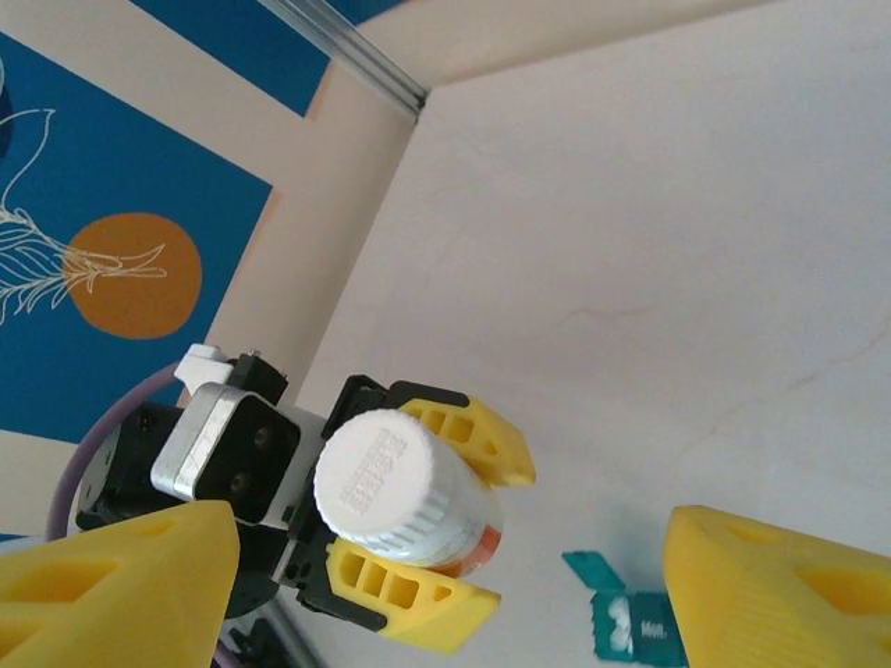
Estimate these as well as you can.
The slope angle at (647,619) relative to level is 5 deg.
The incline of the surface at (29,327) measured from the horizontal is 89 deg.
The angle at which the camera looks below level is 39 deg.
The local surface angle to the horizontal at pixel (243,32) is 89 deg.
